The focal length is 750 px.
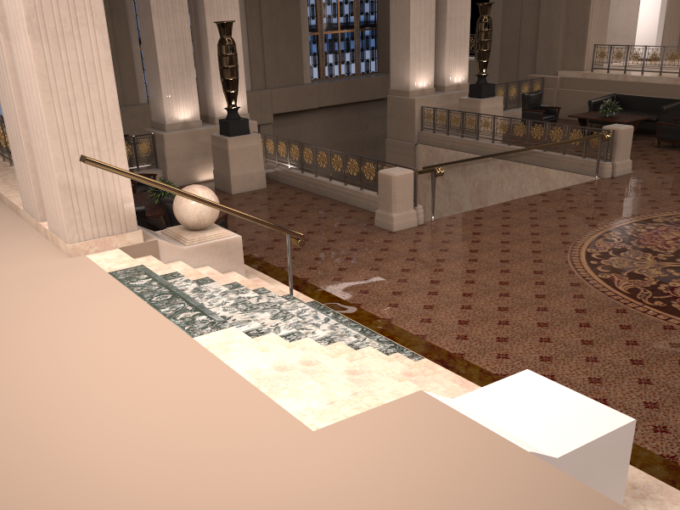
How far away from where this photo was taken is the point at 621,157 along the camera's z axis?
44.1 ft

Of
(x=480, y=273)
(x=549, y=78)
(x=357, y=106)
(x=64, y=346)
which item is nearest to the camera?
(x=64, y=346)

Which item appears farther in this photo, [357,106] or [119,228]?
[357,106]

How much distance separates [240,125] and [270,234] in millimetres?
3176

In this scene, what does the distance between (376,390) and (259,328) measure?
1.18m

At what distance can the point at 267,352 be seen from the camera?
494 cm

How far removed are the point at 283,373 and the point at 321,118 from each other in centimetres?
2034

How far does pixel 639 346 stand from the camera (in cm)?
704

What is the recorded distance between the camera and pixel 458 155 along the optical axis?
639 inches

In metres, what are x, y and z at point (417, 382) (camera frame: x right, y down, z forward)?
(0.58, 0.95, 5.56)

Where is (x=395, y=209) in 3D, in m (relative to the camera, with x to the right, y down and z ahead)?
(0.78, -0.63, 10.81)

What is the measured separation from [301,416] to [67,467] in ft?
4.20

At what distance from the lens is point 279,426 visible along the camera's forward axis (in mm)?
4034

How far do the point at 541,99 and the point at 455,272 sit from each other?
10.4 meters

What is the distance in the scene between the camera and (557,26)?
19.5m

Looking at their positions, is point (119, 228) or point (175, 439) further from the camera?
point (119, 228)

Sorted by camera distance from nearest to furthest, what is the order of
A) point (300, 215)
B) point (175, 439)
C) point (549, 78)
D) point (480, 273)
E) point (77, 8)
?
point (175, 439)
point (77, 8)
point (480, 273)
point (300, 215)
point (549, 78)

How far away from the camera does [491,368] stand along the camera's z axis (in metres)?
6.70

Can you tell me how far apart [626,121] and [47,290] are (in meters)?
13.3

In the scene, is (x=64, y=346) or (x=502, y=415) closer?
(x=502, y=415)

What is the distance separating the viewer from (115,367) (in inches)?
189

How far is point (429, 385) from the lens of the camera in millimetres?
5505

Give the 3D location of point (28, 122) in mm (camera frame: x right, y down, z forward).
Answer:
(-2962, -1249, 7211)
